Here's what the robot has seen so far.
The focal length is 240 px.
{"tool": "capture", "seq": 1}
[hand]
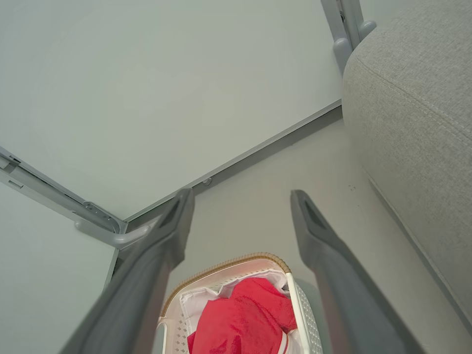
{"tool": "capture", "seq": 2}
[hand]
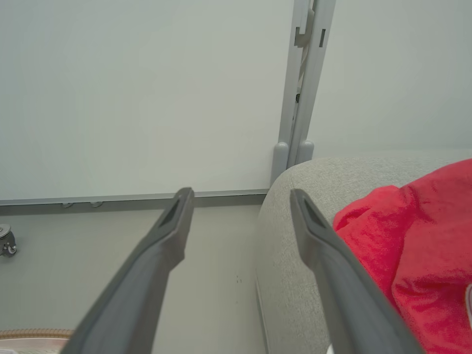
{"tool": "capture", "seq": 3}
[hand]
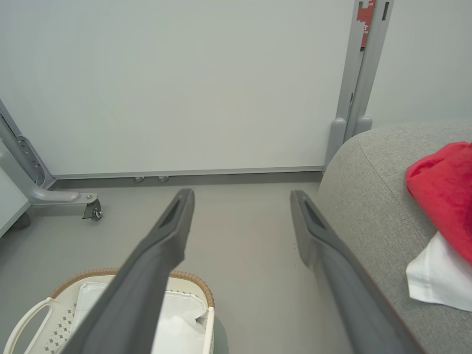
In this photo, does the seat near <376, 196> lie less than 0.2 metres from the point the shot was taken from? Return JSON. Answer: {"result": false}
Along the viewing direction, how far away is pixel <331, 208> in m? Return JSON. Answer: {"result_m": 0.403}
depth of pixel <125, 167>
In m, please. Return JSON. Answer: {"result_m": 0.795}
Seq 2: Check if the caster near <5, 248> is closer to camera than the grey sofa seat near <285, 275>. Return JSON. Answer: {"result": false}
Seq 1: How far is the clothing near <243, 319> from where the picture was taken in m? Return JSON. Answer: {"result_m": 0.383}
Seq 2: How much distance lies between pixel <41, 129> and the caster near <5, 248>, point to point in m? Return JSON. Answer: {"result_m": 0.322}
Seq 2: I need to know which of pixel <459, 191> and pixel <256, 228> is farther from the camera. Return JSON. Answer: {"result": "pixel <256, 228>"}
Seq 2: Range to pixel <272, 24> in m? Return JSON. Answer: {"result_m": 0.496}
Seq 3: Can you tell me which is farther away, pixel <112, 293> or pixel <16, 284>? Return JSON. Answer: {"result": "pixel <16, 284>"}
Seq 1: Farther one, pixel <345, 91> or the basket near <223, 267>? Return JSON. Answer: {"result": "basket near <223, 267>"}
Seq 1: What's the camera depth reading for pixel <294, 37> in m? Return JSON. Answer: {"result_m": 0.584}
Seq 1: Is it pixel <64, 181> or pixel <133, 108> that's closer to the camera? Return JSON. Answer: {"result": "pixel <133, 108>"}
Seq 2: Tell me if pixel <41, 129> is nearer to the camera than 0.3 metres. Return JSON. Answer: {"result": false}
